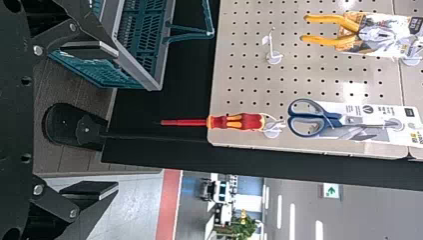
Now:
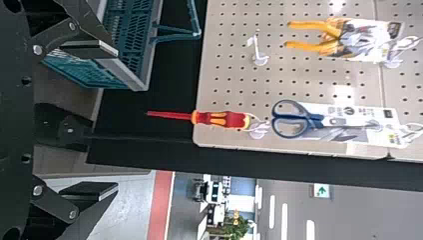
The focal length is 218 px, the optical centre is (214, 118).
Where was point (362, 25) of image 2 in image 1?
[382, 19]
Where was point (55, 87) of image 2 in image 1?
[72, 87]
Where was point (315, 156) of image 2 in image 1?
[331, 156]
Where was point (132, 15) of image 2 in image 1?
[145, 15]
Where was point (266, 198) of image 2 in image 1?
[274, 198]
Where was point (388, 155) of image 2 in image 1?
[408, 155]
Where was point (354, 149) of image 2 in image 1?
[373, 148]
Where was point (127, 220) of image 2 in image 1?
[136, 219]
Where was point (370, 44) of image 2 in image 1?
[390, 39]
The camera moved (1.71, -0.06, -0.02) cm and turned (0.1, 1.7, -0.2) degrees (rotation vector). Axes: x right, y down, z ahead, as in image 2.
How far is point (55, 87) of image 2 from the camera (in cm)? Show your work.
In image 1: (72, 87)
Lens distortion: small
Corrected for the turn = (72, 87) rotated by (-0.1, -1.7, 0.2) degrees = (63, 86)
Disparity in x = 63 - 55 = 8 px, too small to triangulate
Estimated depth ~ 44.7 cm
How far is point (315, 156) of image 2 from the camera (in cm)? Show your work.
In image 1: (331, 156)
Lens distortion: small
Corrected for the turn = (331, 156) rotated by (-0.1, -1.7, 0.2) degrees = (323, 156)
Disparity in x = 323 - 315 = 8 px, too small to triangulate
Estimated depth ~ 47.3 cm
